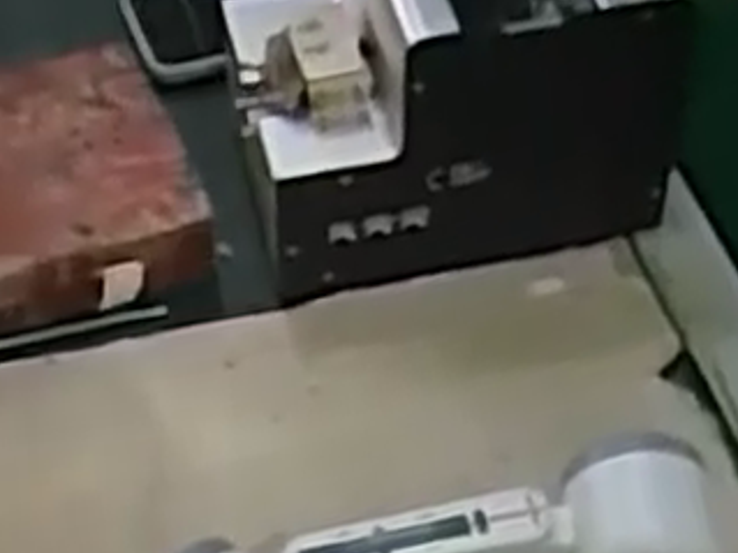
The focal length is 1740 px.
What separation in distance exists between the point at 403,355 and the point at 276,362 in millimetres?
55

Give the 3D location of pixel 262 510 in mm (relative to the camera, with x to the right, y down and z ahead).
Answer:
(-43, 94, 701)

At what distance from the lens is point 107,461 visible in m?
0.712

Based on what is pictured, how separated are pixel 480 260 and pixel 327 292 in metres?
0.071

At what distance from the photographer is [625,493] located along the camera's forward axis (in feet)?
2.198

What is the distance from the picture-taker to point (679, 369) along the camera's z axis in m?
0.747

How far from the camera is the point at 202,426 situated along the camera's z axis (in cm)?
72.0

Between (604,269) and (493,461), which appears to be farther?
(604,269)

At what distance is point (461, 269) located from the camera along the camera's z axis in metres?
0.787

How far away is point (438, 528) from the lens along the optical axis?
65.5cm

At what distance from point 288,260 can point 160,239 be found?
0.056m

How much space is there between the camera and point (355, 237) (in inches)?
29.59

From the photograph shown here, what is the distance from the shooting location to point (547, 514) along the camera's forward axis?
2.169 feet

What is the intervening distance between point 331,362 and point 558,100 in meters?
0.146

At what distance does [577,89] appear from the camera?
2.343 ft

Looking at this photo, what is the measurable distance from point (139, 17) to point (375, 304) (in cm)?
22.0

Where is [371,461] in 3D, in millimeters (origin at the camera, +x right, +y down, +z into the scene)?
(1, 76, 717)

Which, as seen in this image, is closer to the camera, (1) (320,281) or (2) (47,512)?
(2) (47,512)

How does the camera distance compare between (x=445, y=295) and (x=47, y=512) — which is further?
(x=445, y=295)

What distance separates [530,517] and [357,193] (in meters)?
0.161

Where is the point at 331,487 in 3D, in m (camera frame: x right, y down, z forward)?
(-0.015, 0.086, 0.711)
